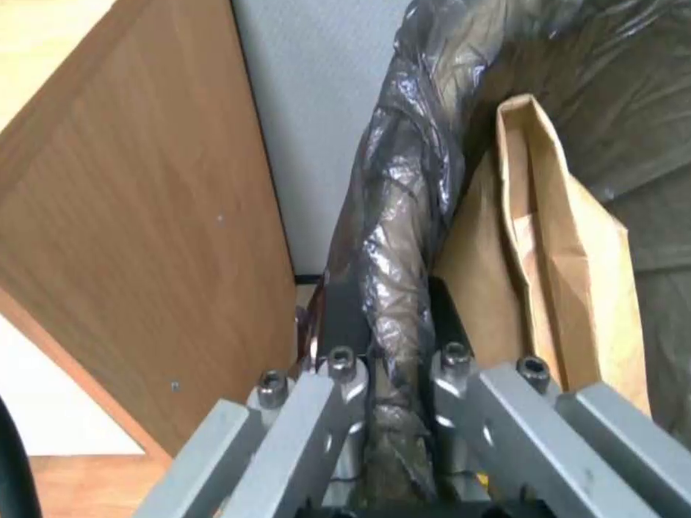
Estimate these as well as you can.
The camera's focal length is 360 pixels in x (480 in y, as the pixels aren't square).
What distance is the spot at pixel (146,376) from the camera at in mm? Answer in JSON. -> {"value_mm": 236}
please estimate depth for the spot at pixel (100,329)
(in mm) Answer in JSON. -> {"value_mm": 199}
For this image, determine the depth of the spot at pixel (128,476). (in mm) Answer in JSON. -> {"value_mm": 435}
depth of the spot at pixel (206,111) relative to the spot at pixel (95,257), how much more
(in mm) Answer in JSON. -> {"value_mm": 134}
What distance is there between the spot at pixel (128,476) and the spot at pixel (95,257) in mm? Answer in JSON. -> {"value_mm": 333}
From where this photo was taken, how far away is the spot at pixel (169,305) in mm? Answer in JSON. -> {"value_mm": 266}
